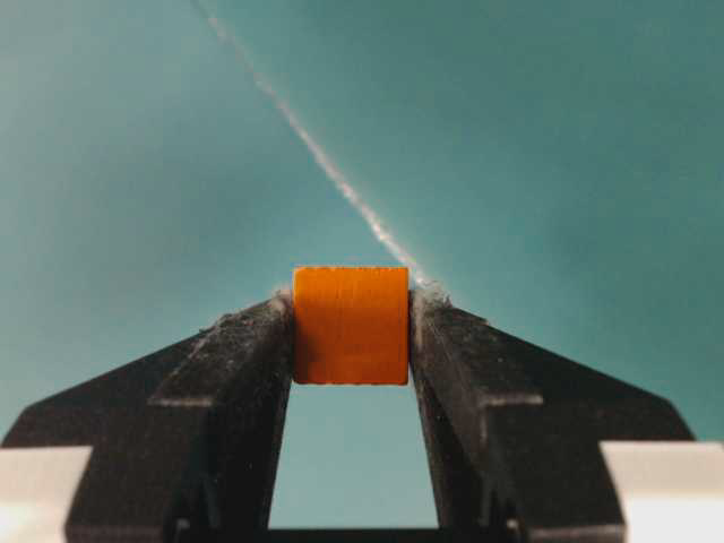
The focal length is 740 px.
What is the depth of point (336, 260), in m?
0.339
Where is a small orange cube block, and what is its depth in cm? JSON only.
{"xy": [351, 310], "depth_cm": 14.9}
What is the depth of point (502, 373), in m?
0.100
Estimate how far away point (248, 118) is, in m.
0.352
